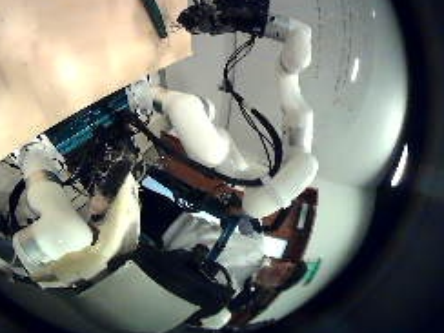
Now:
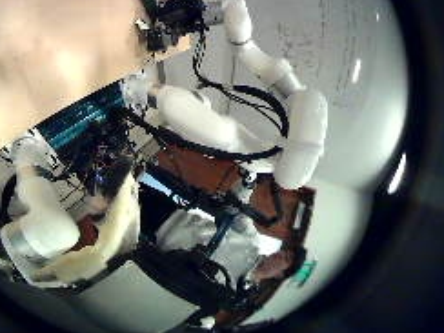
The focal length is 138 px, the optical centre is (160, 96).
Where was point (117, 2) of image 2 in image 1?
[120, 10]
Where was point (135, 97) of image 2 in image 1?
[141, 102]
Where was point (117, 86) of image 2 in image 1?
[123, 92]
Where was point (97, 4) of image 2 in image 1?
[102, 12]
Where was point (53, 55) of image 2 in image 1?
[61, 63]
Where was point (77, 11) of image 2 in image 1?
[83, 20]
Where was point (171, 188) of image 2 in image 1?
[177, 192]
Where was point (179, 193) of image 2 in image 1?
[184, 197]
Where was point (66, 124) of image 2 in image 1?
[73, 130]
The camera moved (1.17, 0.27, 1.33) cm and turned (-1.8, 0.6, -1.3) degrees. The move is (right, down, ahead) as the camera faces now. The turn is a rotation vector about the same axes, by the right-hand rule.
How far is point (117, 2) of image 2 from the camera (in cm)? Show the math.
Match in image 1: (120, 10)
Lens distortion: too large to triangulate
Depth by eye ~ 37.0 cm
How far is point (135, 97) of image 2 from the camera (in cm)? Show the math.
Match in image 1: (141, 102)
Lens distortion: small
With the camera's turn undone = (141, 102) rotated by (1.8, -0.6, 1.3) degrees = (139, 97)
Disparity in x = 139 - 135 = 4 px, too small to triangulate
Depth by eye ~ 52.6 cm
